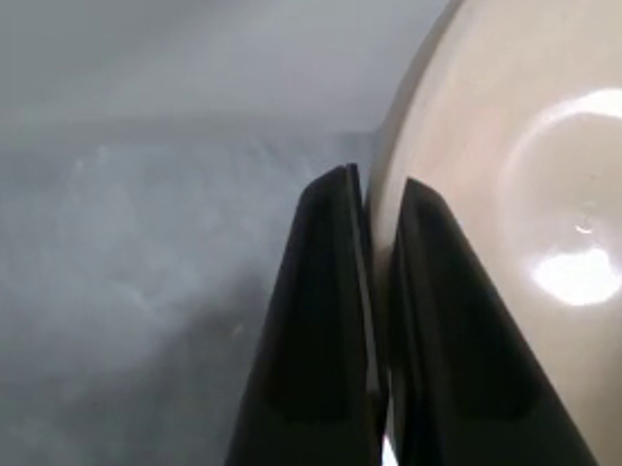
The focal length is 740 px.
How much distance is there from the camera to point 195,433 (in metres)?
0.788

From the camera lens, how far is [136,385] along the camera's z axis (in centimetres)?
77.4

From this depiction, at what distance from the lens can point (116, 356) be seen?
0.768m

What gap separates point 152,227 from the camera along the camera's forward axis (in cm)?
77.2

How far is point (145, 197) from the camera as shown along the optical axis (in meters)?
0.770

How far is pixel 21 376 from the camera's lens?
749mm

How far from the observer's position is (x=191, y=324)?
78.4 cm

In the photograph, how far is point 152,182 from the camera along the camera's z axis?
2.530 ft

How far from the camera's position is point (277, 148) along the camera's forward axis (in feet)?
2.615
